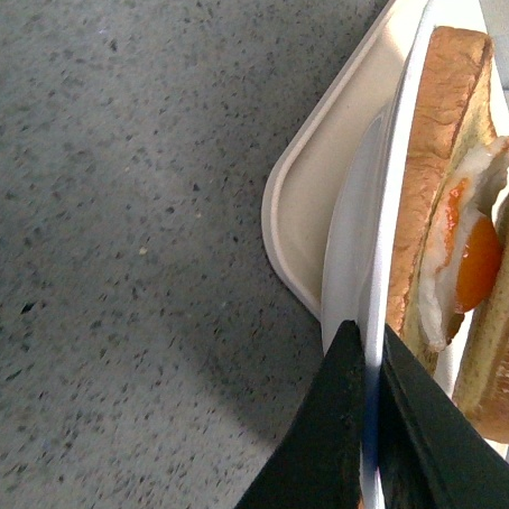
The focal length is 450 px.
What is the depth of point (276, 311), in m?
0.184
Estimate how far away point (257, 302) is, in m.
0.175
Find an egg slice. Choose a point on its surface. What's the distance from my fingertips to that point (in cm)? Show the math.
Where the fingertips would meet: at (364, 337), depth ≈ 10.2 cm
Egg slice: at (462, 250), depth ≈ 13.9 cm
Forward = object depth - fingertip depth = 13.9 - 10.2 = 3.7 cm
Right of the fingertips ≈ 3.4 cm
Down from the fingertips ≈ -2.0 cm
Distance = sqrt(forward^2 + right^2 + down^2) = sqrt(3.7^2 + 3.4^2 + (-2.0)^2) = 5.4 cm
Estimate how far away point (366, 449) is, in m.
0.082
